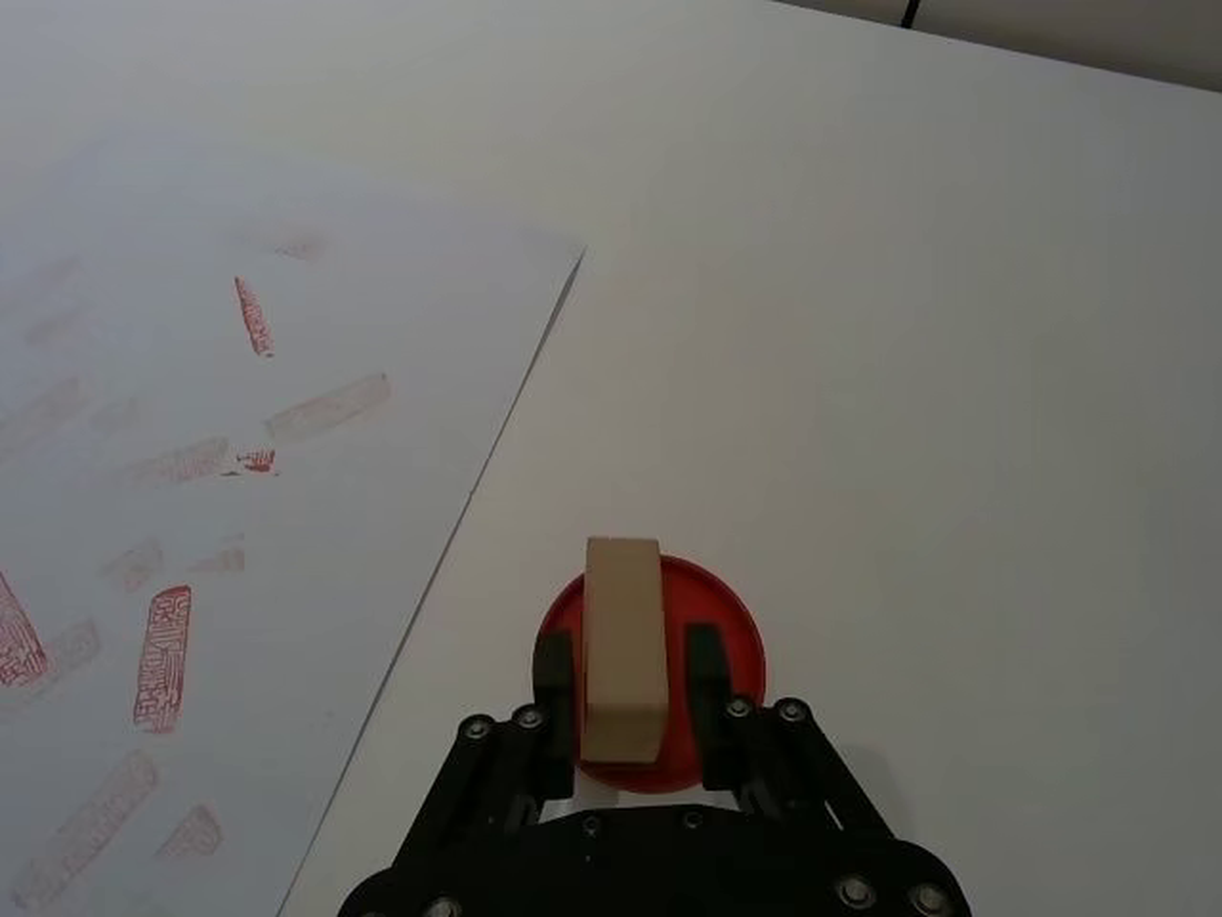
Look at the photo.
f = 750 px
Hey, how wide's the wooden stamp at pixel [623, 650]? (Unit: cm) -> The wooden stamp at pixel [623, 650] is roughly 1.8 cm across.
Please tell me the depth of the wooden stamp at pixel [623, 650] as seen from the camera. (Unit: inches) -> The wooden stamp at pixel [623, 650] has a depth from the camera of 6.4 in.
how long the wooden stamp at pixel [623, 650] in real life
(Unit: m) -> Lengthwise, the wooden stamp at pixel [623, 650] comes in at around 0.050 m.
